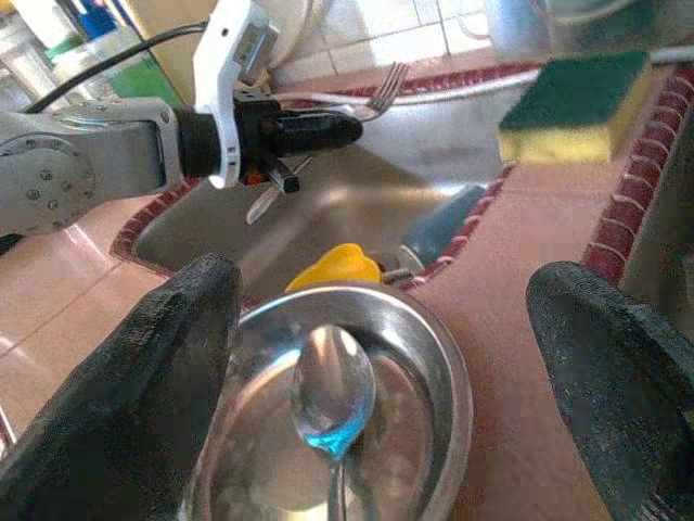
Depth to the spot at pixel (532, 151), please. In cm, please. Answer in JSON.

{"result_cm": 27.5}

For this image, determine the depth of the spot at pixel (395, 213). In cm, please. Answer in JSON.

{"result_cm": 58.3}

Which has the lower depth value, the spot at pixel (509, 342) or the spot at pixel (358, 241)? Answer in JSON.

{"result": "spot at pixel (509, 342)"}

Say the depth of the spot at pixel (253, 77). In cm, please. Answer in JSON.

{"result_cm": 26.6}

What is the distance between the camera and the spot at pixel (214, 80)? In cm, please. Answer in JSON.

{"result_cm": 25.4}

Work out how far the spot at pixel (177, 482) is from the camera's viewpoint. In cm, please. Answer in JSON.

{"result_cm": 7.0}

